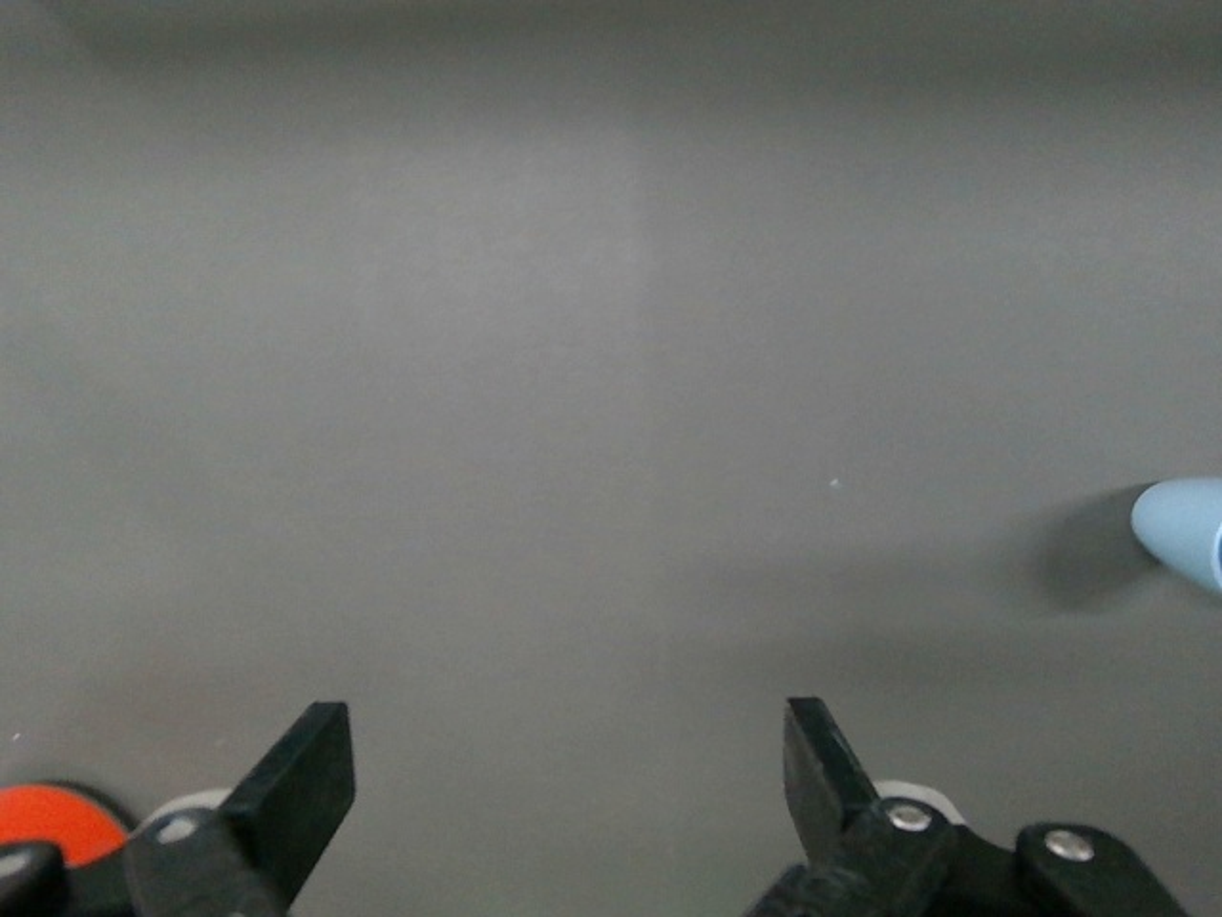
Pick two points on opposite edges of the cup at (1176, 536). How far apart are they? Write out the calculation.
Physical span: about 6.6 cm
Edge pixels: (1176, 480), (1176, 574)
Span in the image = 574 - 480 = 94 px
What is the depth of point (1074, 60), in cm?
50.4
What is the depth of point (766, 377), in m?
0.549
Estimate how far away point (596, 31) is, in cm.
52.8
